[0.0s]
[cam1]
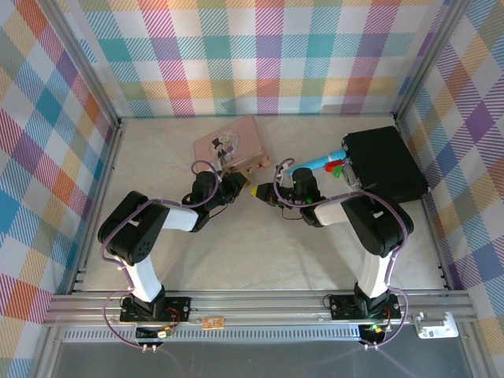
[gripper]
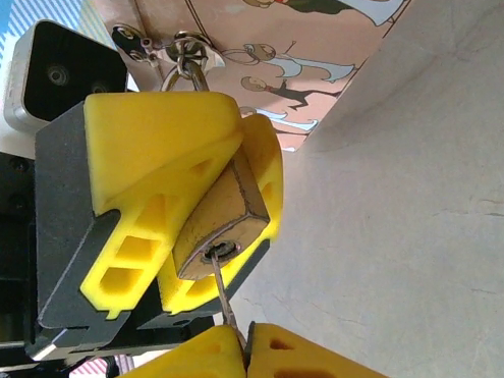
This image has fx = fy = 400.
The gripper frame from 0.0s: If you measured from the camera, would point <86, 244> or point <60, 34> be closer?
point <86, 244>
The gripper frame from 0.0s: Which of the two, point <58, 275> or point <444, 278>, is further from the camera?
point <444, 278>
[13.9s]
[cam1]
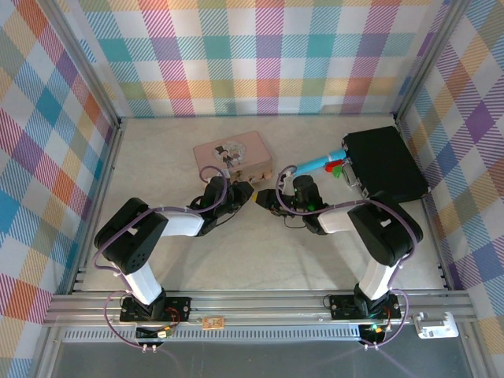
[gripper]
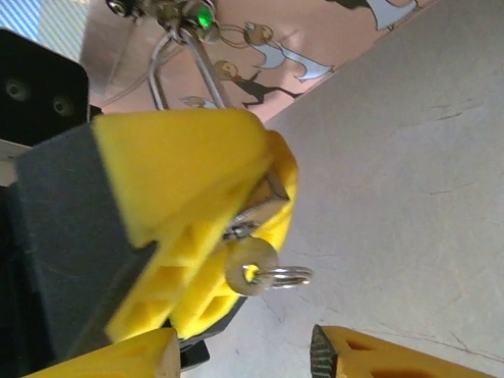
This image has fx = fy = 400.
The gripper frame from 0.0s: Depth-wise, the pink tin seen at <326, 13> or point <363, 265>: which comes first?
the pink tin seen at <326, 13>
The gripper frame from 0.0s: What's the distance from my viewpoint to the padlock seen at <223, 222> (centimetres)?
9.3cm
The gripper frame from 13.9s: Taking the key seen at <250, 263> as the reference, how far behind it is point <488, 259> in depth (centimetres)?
2.7cm
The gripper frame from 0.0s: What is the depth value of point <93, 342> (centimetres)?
11.1cm
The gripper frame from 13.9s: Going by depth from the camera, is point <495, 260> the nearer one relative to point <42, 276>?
no
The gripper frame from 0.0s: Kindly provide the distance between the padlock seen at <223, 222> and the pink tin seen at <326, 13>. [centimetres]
6.1cm
